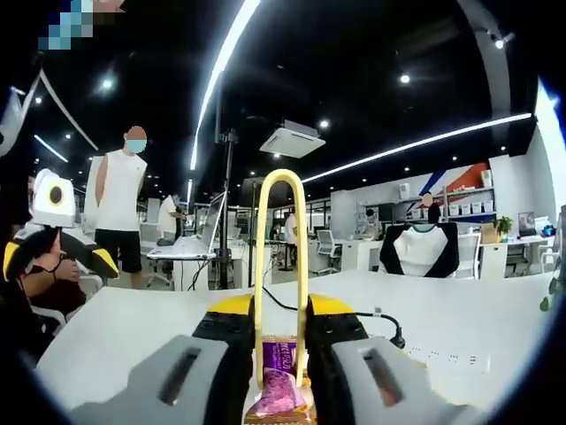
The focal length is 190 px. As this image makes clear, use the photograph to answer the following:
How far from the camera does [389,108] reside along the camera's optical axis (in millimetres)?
2359

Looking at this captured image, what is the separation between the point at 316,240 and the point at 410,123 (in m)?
3.219

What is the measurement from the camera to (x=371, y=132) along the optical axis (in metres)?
3.146

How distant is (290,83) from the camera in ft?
7.232

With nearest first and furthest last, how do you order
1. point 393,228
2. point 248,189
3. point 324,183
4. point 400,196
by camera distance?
point 393,228
point 248,189
point 400,196
point 324,183

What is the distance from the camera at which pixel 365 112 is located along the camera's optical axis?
8.546 feet

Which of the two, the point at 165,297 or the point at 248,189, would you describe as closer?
the point at 165,297

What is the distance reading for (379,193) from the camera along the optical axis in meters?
5.010

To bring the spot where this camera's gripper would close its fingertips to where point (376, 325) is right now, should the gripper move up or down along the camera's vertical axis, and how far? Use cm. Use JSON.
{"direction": "down", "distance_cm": 20.3}

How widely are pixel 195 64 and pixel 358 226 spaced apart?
5.708 meters

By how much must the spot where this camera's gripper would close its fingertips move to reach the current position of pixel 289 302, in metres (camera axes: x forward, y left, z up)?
(0.393, -0.016, -0.222)

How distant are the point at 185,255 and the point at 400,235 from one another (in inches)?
41.46

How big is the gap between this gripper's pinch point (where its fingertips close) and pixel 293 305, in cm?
42.6

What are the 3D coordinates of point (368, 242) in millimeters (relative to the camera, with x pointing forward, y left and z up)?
(3174, -1633, -570)

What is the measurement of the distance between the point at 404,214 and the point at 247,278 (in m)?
3.212

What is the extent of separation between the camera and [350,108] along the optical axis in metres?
2.582

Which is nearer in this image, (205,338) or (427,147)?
(205,338)

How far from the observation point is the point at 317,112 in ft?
9.246

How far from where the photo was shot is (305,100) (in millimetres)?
2544

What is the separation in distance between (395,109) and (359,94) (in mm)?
749

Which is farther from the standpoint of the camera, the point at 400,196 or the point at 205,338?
the point at 400,196

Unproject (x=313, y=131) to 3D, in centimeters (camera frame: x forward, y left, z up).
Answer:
(298.9, -56.8, 139.0)

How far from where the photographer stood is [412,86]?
5.581 ft

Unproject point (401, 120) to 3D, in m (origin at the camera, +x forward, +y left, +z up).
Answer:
(2.582, -2.198, 1.658)

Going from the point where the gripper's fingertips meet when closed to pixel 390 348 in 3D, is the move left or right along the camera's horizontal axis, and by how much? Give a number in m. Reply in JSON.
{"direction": "right", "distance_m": 0.030}

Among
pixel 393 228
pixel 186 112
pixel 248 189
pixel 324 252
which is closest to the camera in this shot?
pixel 393 228

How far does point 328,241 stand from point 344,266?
64.4 cm
